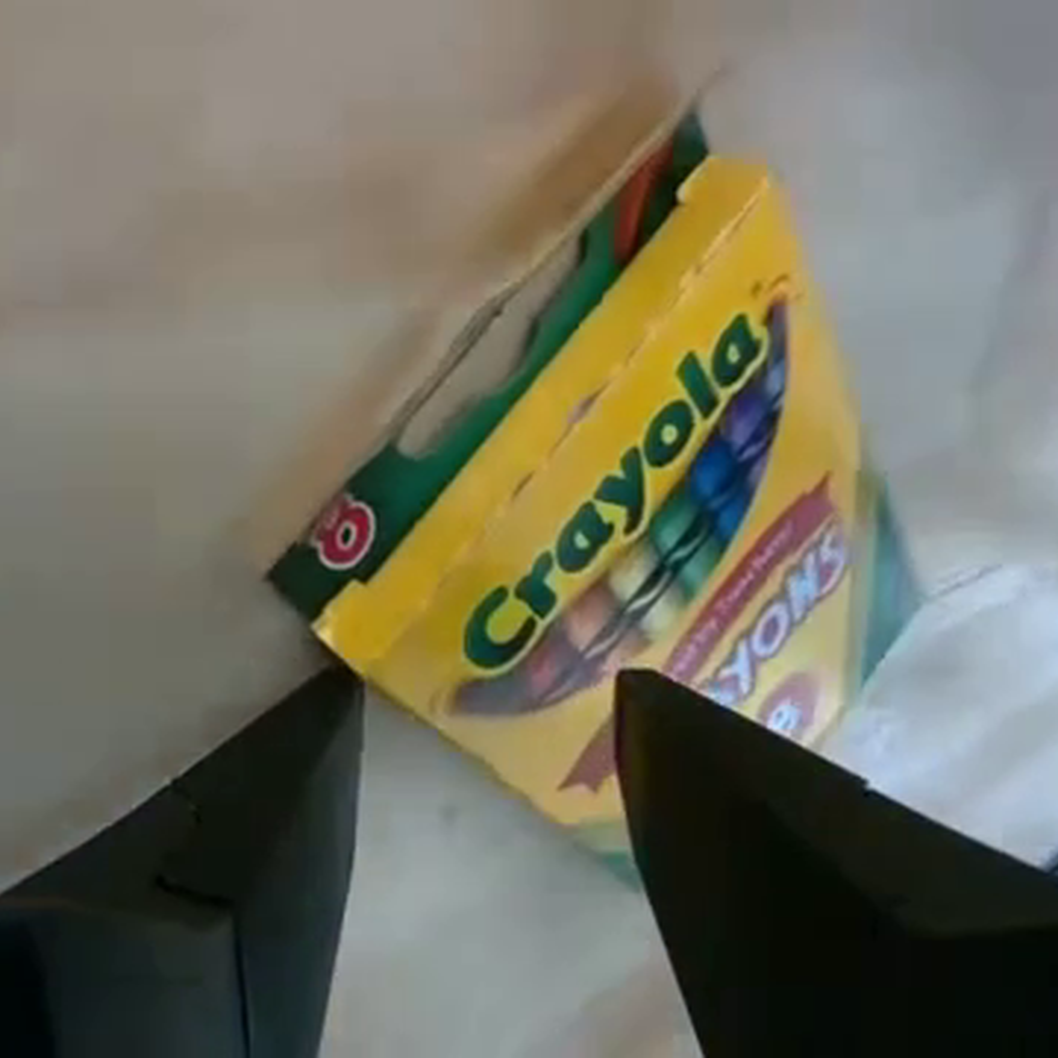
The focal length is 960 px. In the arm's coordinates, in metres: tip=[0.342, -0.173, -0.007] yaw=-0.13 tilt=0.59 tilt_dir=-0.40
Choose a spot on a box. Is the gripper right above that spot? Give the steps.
Box: at (553, 794)
Where the gripper would land: (487, 703)
Error right in the picture ~ 0.009 m
Error up in the picture ~ -0.018 m
Picture right, in the arm's axes = (cos(yaw), sin(yaw)) = (cos(-0.13), sin(-0.13)) = (0.992, -0.130)
Picture up, in the arm's axes = (-sin(yaw), cos(yaw)) = (0.130, 0.992)
Move = error right * picture right + error up * picture up = 0.009 * (0.992, -0.130) + (-0.018) * (0.130, 0.992) = (0.007, -0.019) m
Target = tip + move = (0.342, -0.173) + (0.007, -0.019) = (0.349, -0.192) m
Distance to move = sqrt(0.007**2 + (-0.019)**2) = 0.02025 m
Lined up (within 0.02 m)? 0.02025 >= 0.02, so no
